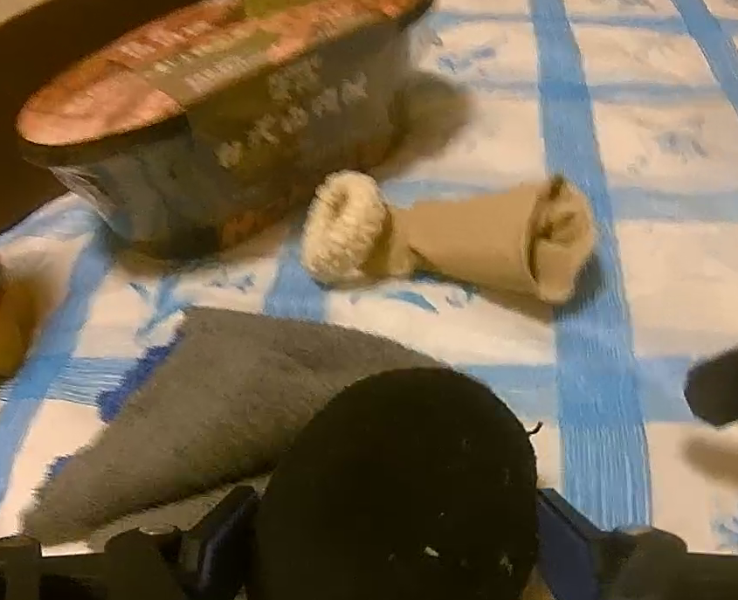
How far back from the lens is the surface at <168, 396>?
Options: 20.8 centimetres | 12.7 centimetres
20.8 centimetres
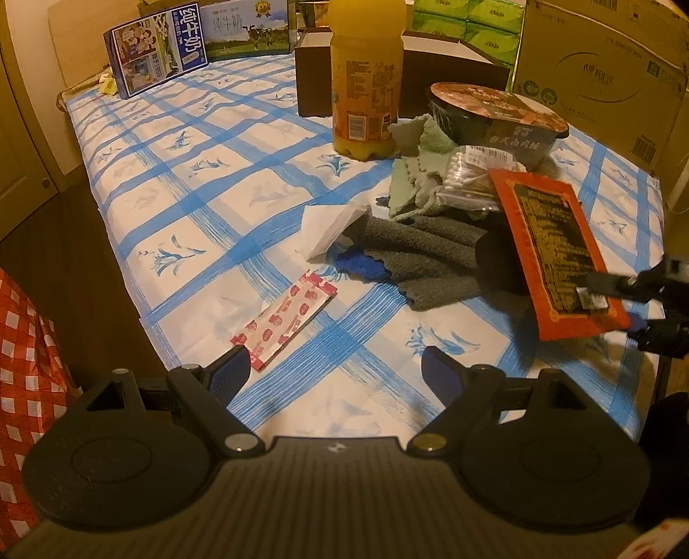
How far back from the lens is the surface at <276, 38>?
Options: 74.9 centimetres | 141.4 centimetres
74.9 centimetres
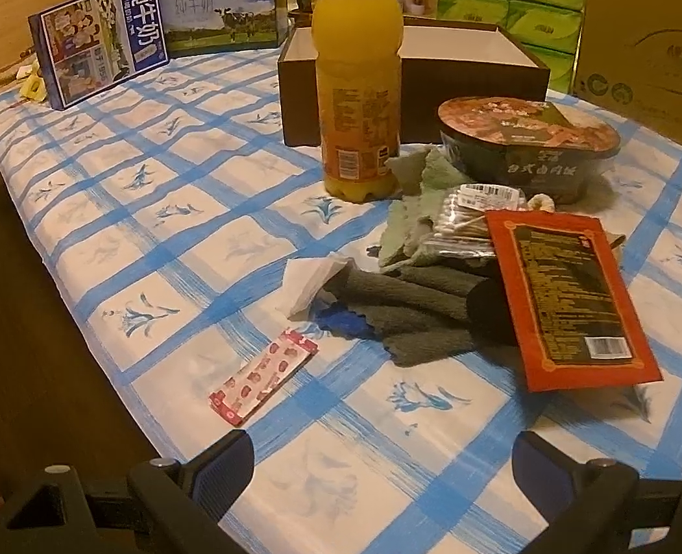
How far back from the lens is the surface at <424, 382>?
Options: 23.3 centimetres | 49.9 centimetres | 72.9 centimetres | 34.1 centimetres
34.1 centimetres
